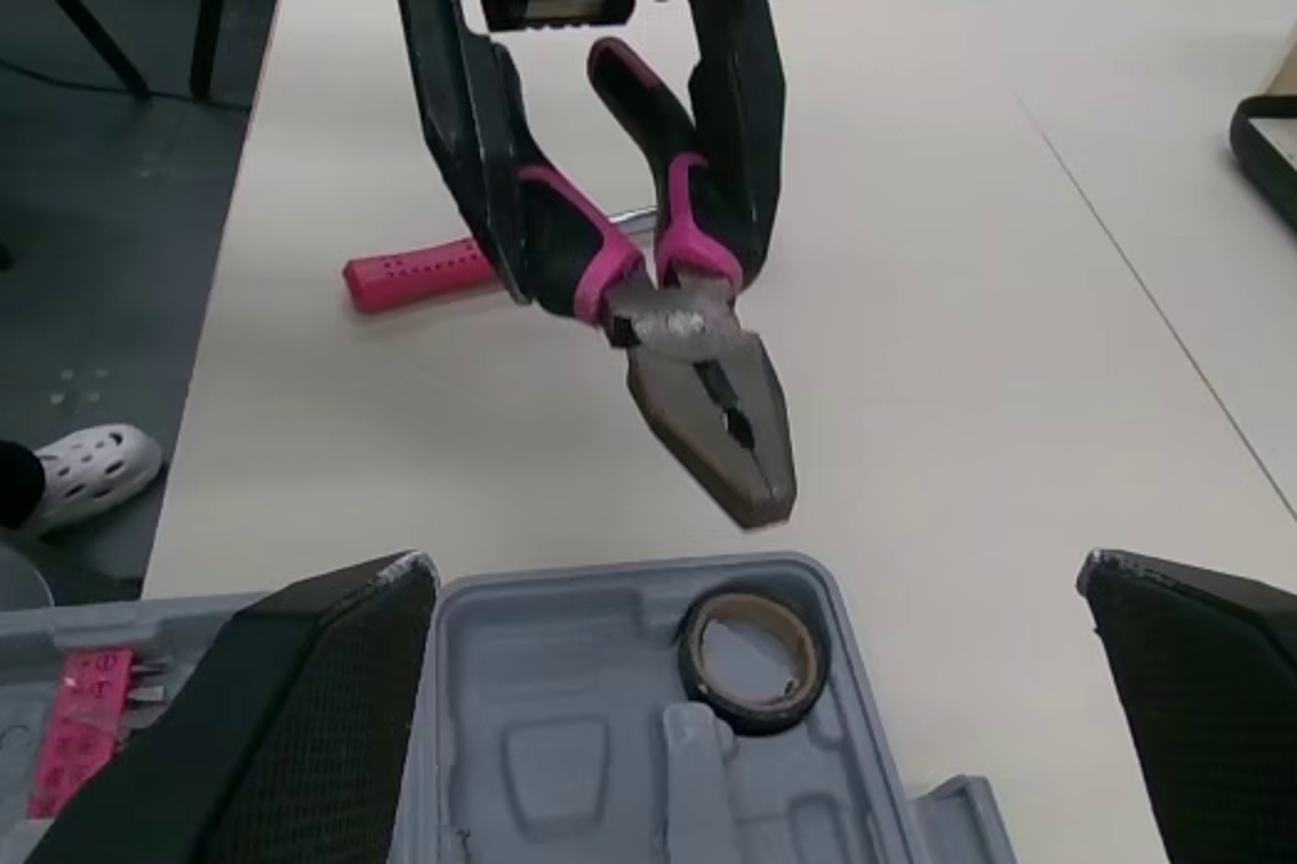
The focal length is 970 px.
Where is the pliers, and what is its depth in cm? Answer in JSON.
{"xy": [701, 377], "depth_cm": 18.1}
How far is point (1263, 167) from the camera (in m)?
0.475
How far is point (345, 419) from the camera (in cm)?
33.3
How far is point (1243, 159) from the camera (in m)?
0.489
